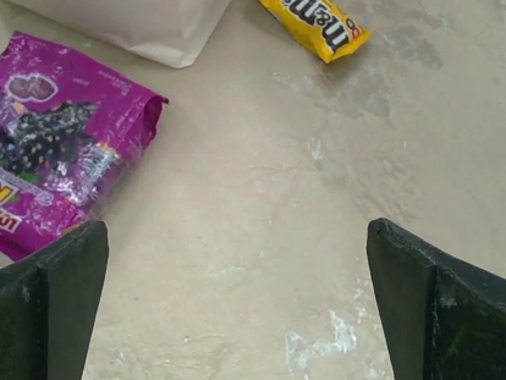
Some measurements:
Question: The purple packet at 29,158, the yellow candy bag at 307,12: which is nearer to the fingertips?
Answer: The purple packet

